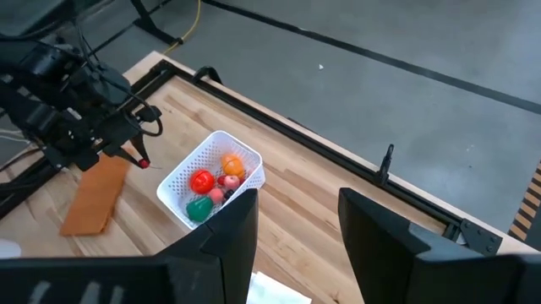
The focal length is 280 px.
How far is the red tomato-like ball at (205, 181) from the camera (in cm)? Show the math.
Actual size ~ 5.1 cm
Edges: (190, 181), (214, 181)
Size in the image = 214 - 190 = 24 px
Depth = focal length * actual size / size in the image = 280 * 5.1 / 24 = 59.5 cm
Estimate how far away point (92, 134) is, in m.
0.504
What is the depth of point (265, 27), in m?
2.459
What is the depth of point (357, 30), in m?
2.230
